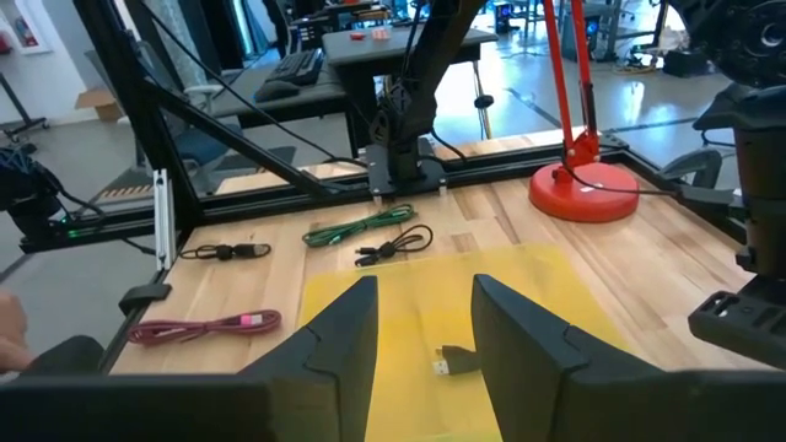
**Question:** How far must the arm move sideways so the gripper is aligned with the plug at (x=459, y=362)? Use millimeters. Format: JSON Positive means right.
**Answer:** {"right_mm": 53}

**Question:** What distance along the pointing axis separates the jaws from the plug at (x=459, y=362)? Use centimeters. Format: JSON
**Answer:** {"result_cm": 20.0}

